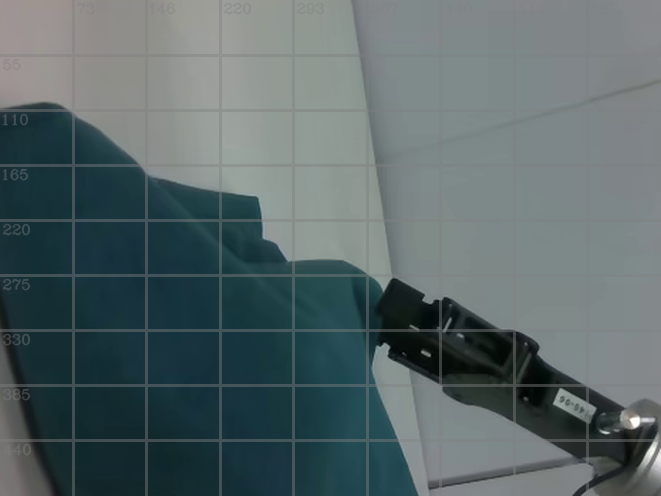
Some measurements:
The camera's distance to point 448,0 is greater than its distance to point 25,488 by 76.1cm.
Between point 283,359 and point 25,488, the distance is 8.5cm.
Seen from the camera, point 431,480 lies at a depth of 84.6cm.
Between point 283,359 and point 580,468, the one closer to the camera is point 283,359.
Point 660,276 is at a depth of 81.8cm.
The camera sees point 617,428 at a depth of 44.0cm.
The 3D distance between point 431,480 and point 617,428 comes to 43.0cm.
